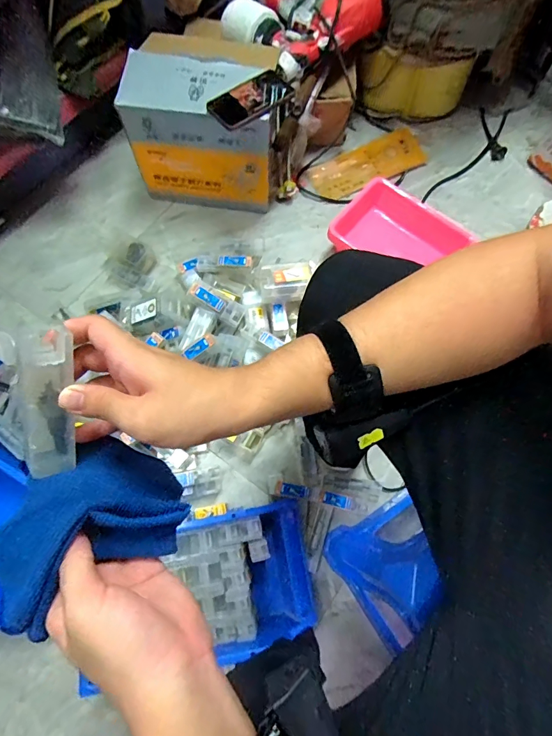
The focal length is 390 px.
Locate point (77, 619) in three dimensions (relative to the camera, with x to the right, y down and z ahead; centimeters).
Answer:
(-10.5, 13.3, 20.9)

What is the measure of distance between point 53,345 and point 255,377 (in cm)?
13.1

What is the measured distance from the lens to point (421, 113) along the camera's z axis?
3.618ft

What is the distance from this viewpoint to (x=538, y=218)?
0.97 meters

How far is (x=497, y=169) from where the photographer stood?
1.01 meters

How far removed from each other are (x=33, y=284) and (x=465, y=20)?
3.651 feet

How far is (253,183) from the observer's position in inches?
35.94

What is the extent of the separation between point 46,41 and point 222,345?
2.202ft

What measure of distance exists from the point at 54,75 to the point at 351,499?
1014 mm

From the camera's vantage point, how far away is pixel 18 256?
90.4 centimetres

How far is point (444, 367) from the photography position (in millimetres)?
276

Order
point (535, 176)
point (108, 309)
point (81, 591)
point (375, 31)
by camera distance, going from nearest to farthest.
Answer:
1. point (81, 591)
2. point (108, 309)
3. point (375, 31)
4. point (535, 176)

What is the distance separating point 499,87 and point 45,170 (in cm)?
119.3

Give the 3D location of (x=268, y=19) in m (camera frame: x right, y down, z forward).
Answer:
(-0.015, -0.708, 0.802)

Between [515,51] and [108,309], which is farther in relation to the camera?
[515,51]

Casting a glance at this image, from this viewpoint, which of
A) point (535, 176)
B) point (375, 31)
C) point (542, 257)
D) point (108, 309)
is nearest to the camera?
point (542, 257)

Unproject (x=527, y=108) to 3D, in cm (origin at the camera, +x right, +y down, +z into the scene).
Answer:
(69.5, -71.8, 109.1)

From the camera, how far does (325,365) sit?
26.4 centimetres

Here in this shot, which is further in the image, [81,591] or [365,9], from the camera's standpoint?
[365,9]

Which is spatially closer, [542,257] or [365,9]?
[542,257]

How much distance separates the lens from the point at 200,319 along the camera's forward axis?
0.78 meters

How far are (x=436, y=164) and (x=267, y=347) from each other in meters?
0.70

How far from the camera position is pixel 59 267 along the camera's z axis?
3.079 feet
